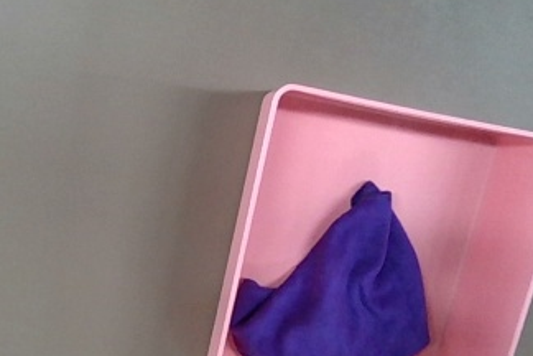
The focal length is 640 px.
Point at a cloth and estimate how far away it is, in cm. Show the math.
Location: (319, 337)
Endpoints: (234, 344), (417, 262)
Span in the image = √((417 - 234)² + (344 - 262)²) = 201 px
True span ≈ 19.0 cm
Distance from the camera = focal length · true span / span in the image = 640 · 19.0 / 201 = 60.5 cm
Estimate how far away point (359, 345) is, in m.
0.601
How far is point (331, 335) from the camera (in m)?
0.591
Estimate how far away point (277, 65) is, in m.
0.569
